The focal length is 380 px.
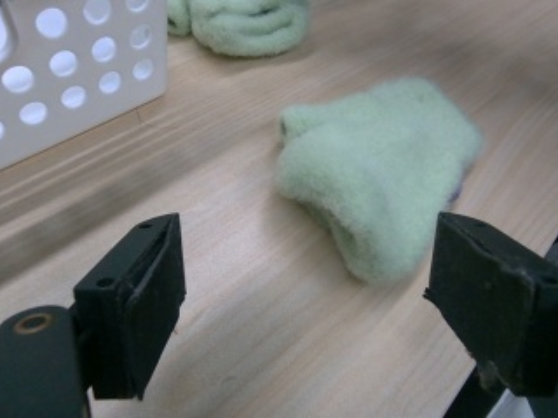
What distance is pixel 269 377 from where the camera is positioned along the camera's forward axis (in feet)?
0.410

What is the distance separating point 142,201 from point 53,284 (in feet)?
0.140

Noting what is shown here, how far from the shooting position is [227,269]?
0.464 feet

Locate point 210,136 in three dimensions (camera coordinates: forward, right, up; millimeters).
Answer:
(173, -31, 33)

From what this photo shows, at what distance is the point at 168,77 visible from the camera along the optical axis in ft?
0.615

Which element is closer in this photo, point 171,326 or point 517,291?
point 517,291

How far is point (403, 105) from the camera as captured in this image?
17.8cm

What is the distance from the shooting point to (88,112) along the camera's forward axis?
0.151m

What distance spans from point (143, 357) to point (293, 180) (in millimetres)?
89

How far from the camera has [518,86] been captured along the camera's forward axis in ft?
0.822

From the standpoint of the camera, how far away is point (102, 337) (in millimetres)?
65

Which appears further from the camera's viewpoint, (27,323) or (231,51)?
(231,51)

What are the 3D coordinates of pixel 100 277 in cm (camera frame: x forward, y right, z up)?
(6.7, -3.2, -1.2)

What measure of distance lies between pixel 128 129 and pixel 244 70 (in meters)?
0.072

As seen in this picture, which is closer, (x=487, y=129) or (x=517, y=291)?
(x=517, y=291)

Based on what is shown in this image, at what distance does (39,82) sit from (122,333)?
0.102 meters

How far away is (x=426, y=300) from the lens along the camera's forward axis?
0.152 meters
